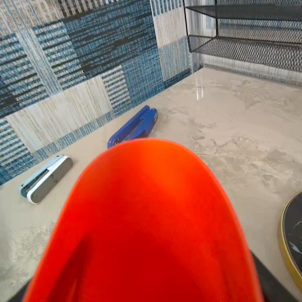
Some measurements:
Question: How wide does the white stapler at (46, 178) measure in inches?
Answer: 1.8

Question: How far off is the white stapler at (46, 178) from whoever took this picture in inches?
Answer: 14.5

